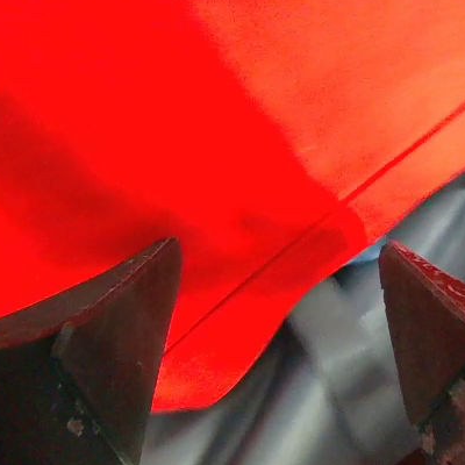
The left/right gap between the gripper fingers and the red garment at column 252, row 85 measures 8 mm left.
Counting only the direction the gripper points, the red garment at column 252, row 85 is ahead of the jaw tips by 31 mm.
